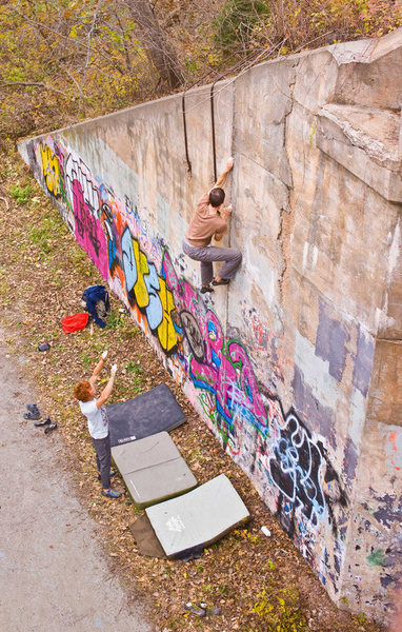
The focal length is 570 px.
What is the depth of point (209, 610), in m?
6.129
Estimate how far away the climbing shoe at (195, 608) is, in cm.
612.5
